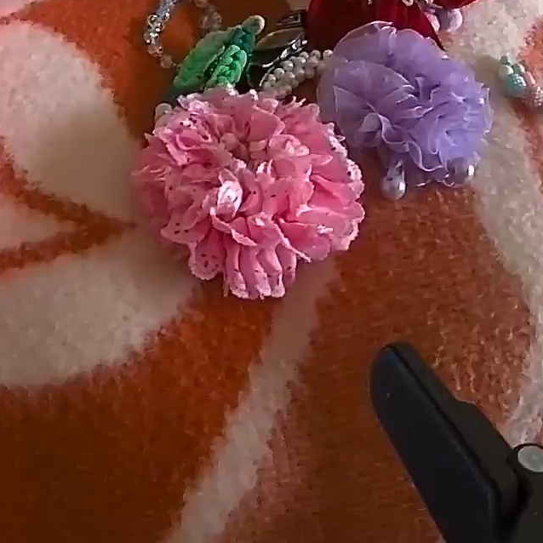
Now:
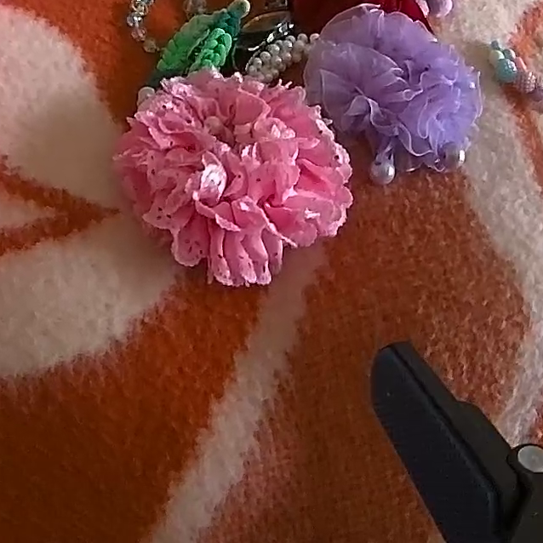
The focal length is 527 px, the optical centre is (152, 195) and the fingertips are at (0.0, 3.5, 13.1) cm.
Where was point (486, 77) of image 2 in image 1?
[495, 92]
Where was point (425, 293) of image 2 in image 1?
[434, 305]
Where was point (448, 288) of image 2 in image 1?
[457, 300]
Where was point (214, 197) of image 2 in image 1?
[230, 213]
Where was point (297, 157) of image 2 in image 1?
[311, 173]
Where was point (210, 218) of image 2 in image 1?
[226, 233]
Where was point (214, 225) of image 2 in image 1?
[230, 239]
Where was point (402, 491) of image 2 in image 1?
[411, 497]
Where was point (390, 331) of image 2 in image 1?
[400, 342]
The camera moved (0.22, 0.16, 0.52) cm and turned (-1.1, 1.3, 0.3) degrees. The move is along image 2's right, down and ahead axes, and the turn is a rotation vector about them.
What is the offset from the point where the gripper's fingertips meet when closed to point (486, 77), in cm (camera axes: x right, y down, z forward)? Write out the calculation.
Same point in image 1: (495, 92)
Lens distortion: too large to triangulate
Depth ≈ 23.5 cm
Right of the camera ≈ 17.8 cm
Down from the camera ≈ -6.3 cm
From the fingertips = (right, down, depth) - fingertips = (17.8, -6.3, 23.5) - (0.0, 3.5, 13.1) = (17.8, -9.8, 10.4) cm
Between the fingers? no
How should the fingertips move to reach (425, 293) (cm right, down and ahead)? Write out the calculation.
Same point in image 1: (434, 305)
Lens distortion: too large to triangulate
Depth ≈ 17.3 cm
Right of the camera ≈ 10.0 cm
Down from the camera ≈ 3.6 cm
From the fingertips = (right, down, depth) - fingertips = (10.0, 3.6, 17.3) - (0.0, 3.5, 13.1) = (10.0, 0.1, 4.2) cm
Between the fingers? no
